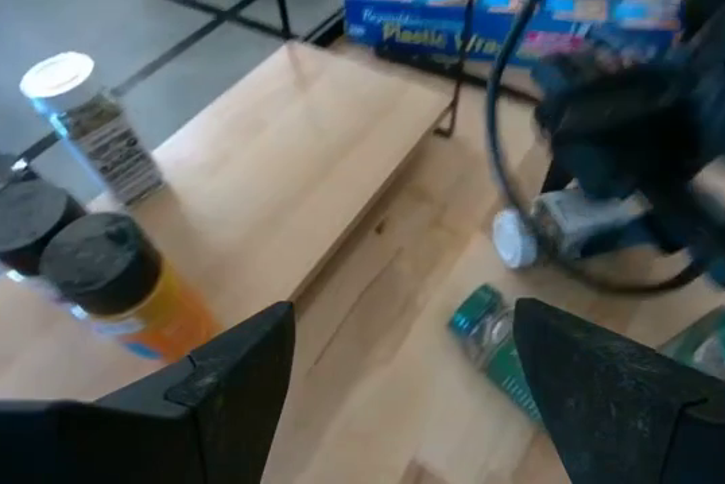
[request] If I want a cropped picture showing the white lid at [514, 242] without the jar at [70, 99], should I cut from the right or left side?
1) right
2) left
[reply] 2
[request] Suppose you stand behind the camera facing the same way. Which shoulder, left or right, is the jar closer to?
1) left
2) right
[reply] 1
[request] Viewing this photo on a small screen that starts at the top and scrolls down, which of the white lid or the jar comes into view first?
1) the white lid
2) the jar
[reply] 2
